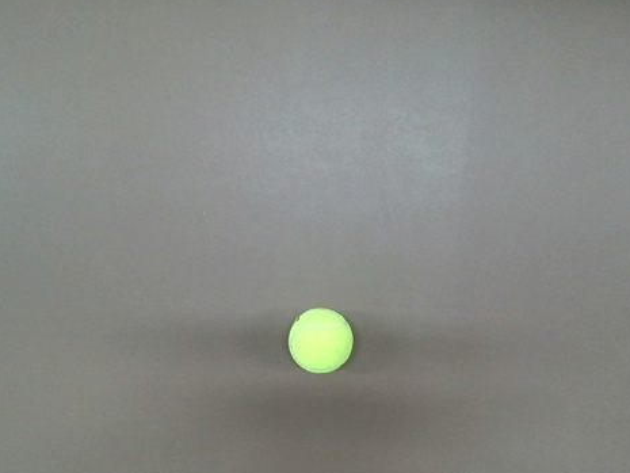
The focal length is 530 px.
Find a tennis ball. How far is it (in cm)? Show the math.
Pixel: (320, 334)
Endpoints: (321, 308), (321, 373)
Size in pixels = 373 - 308 = 65 px
Real size ≈ 5.9 cm
Distance = focal length * real size / size in pixels = 530 * 5.9 / 65 = 48.1 cm
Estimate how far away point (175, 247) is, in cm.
55.9
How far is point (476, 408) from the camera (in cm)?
57.2
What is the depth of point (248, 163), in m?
0.54
